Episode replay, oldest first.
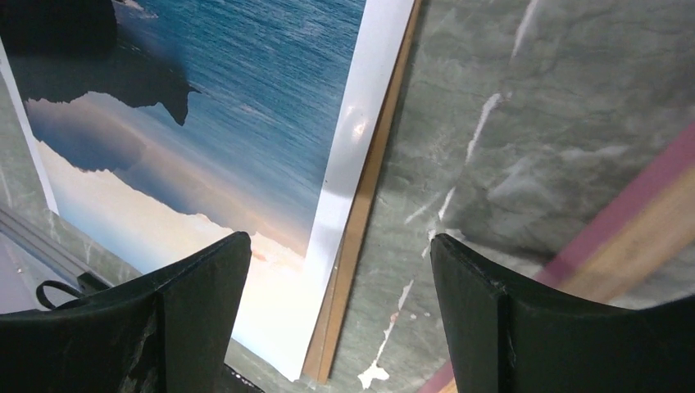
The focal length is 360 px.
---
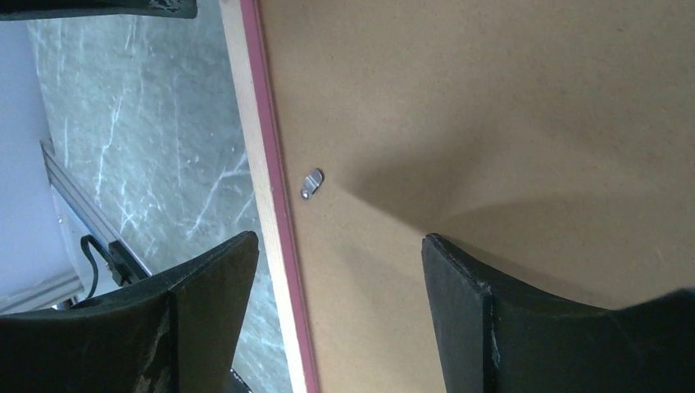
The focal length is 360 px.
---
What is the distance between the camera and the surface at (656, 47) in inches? 3.7 inches
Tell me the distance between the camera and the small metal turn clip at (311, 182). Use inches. 7.2 inches
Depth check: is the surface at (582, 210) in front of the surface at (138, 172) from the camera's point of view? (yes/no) Yes
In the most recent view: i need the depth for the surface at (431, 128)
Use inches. 5.4 inches
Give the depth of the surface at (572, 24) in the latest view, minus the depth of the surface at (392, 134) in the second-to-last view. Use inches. -1.9 inches
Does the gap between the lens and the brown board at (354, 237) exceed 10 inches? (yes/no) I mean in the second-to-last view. No
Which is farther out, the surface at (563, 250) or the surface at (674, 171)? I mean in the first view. The surface at (563, 250)
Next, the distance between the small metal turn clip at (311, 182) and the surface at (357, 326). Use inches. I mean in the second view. 3.4 inches
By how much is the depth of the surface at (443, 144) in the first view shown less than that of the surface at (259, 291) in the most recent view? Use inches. 5.3 inches
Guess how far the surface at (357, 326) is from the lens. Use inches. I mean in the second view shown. 8.0 inches
